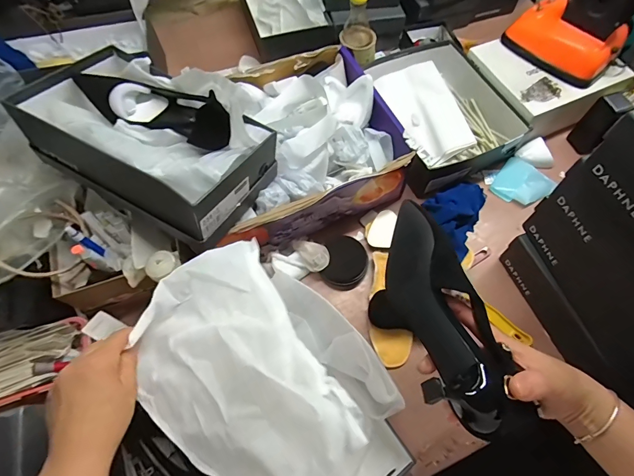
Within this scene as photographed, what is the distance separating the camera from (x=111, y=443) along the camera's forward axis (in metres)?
0.338

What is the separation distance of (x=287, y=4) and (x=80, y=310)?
807 mm

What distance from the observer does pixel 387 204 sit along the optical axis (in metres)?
0.751

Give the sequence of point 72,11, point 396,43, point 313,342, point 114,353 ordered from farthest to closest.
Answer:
point 72,11, point 396,43, point 313,342, point 114,353

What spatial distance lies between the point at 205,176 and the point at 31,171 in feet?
1.014

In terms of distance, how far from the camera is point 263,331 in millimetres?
372

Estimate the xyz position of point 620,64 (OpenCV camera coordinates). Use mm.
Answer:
(633, -361, 696)

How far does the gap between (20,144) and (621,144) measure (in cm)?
81.1

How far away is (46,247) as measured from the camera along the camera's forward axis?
0.595 metres

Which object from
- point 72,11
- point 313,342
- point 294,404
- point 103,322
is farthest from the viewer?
point 72,11

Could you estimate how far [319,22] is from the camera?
87.4 centimetres

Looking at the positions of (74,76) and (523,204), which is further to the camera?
(523,204)

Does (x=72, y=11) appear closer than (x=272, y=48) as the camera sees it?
No

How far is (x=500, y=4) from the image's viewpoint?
92.6cm

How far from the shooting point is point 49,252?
0.600 metres

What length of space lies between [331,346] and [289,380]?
196 millimetres

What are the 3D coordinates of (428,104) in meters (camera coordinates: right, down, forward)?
(0.247, -0.293, 0.775)

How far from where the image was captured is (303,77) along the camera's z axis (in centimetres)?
67.5

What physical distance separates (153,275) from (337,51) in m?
0.546

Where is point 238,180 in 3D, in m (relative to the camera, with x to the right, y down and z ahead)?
(-0.108, -0.081, 0.523)

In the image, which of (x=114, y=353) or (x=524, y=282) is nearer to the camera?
(x=114, y=353)

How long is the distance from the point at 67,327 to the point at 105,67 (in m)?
0.406

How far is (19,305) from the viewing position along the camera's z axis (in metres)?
0.560
